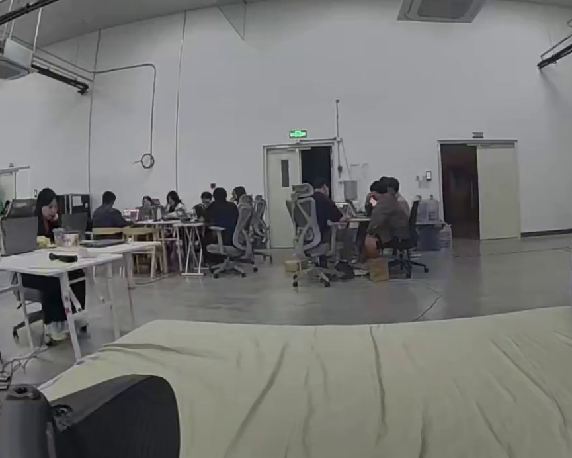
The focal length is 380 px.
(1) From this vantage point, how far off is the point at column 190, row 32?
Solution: In camera coordinates, the point at column 190, row 32 has a depth of 7.8 meters.
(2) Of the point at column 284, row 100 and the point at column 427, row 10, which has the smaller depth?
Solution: When the point at column 284, row 100 and the point at column 427, row 10 are compared by distance to the camera, the closer is the point at column 427, row 10.
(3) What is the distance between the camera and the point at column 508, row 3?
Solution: From the viewpoint of this photo, the point at column 508, row 3 is 6.3 meters away.
